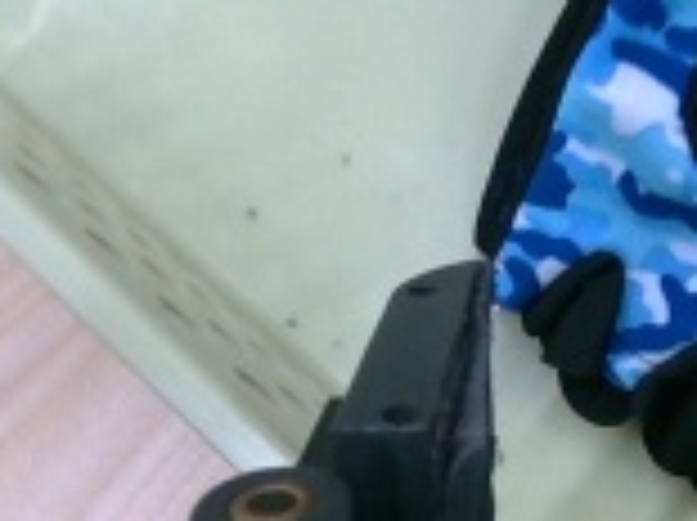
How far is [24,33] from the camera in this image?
0.801 ft

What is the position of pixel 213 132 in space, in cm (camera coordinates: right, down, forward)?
(-2.8, -2.8, 22.4)

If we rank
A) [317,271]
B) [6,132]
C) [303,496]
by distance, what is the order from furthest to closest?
[317,271], [6,132], [303,496]

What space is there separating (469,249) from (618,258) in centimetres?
4.3

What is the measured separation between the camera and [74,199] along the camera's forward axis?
175mm

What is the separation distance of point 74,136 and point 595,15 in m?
0.123

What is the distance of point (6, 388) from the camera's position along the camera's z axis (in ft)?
0.724

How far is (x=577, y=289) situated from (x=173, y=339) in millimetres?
74

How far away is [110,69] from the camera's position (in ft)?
0.774

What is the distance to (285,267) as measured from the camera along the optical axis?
0.210m

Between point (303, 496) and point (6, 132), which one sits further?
point (6, 132)

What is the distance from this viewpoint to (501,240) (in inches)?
7.09

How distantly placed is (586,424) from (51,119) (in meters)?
0.136

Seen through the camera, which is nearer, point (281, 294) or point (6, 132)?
point (6, 132)

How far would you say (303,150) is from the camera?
21.8 cm

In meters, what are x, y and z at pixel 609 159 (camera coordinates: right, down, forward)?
(0.045, -0.017, 0.163)

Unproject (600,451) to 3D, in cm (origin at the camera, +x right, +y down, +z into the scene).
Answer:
(4.8, 3.7, 18.2)

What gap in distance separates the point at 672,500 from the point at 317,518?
126mm

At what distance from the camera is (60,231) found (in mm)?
134

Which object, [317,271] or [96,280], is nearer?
[96,280]

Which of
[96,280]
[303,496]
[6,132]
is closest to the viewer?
[303,496]

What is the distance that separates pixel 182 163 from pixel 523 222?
0.084m

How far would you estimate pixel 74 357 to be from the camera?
0.219 metres
